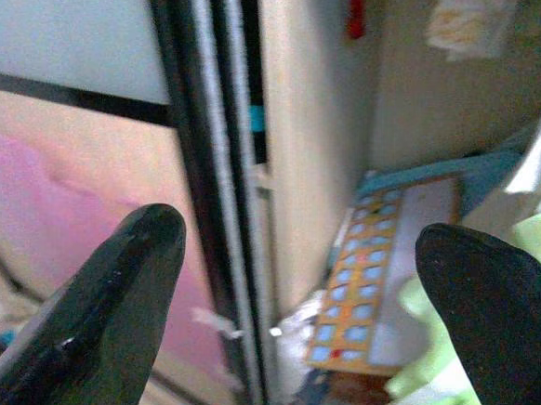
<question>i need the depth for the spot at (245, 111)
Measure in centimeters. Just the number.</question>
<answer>34.9</answer>
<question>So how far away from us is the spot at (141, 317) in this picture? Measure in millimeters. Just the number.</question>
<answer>72</answer>
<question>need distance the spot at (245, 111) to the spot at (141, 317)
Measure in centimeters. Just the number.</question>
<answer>29.7</answer>
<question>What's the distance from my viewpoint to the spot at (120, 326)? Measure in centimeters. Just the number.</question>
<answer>6.4</answer>
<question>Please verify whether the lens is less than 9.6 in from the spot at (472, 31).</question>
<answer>no</answer>
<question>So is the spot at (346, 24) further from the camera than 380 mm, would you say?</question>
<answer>yes</answer>
